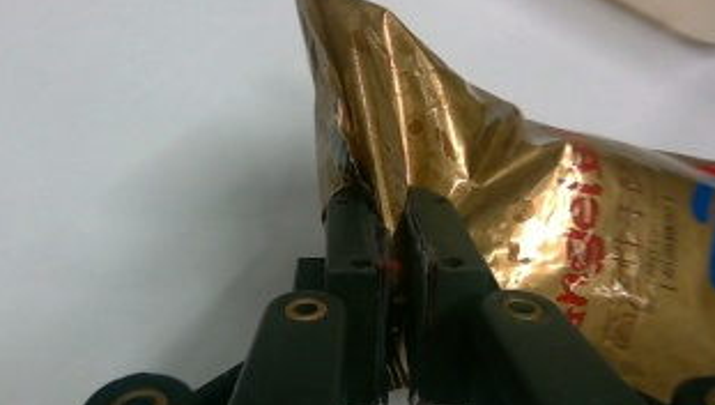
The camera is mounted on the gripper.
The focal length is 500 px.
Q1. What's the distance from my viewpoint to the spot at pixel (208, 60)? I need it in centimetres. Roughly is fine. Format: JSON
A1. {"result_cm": 19}

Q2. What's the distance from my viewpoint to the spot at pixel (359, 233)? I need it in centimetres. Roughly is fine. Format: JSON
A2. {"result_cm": 9}

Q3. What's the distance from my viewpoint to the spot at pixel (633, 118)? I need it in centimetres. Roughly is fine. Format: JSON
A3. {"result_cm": 21}

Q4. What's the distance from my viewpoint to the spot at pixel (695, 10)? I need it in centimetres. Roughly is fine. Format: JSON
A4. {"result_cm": 22}

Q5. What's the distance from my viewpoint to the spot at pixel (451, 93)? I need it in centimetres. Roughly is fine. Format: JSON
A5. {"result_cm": 11}

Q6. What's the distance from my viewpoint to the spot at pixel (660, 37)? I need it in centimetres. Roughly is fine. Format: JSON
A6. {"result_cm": 24}

